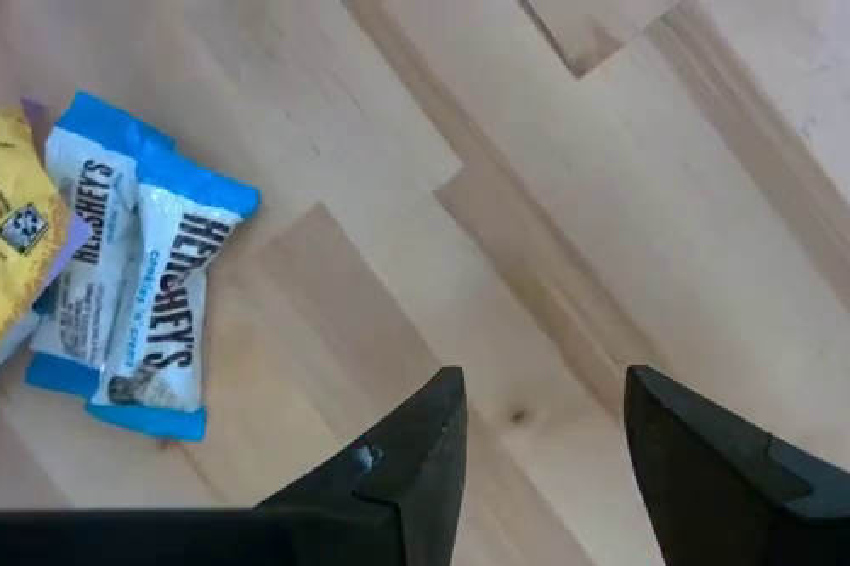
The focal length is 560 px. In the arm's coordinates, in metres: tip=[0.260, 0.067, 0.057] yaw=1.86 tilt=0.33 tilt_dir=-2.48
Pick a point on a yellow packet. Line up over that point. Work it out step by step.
Yellow packet: at (17, 211)
Going straight down, the gripper lands at: (567, 349)
Offset right in the image ~ -0.148 m
Offset up in the image ~ 0.041 m
Image right, in the arm's axes = (cos(yaw), sin(yaw)) = (cos(1.86), sin(1.86)) = (-0.285, 0.958)
Image up, in the arm's axes = (-sin(yaw), cos(yaw)) = (-0.958, -0.285)
Move = offset right * image right + offset up * image up = -0.148 * (-0.285, 0.958) + 0.041 * (-0.958, -0.285) = (0.003, -0.153) m
Target = tip + move = (0.260, 0.067) + (0.003, -0.153) = (0.263, -0.086) m
Length of the move = sqrt(0.003**2 + (-0.153)**2) = 0.153 m
Lined up before moving (within 0.02 m)? 0.153 >= 0.02, so no
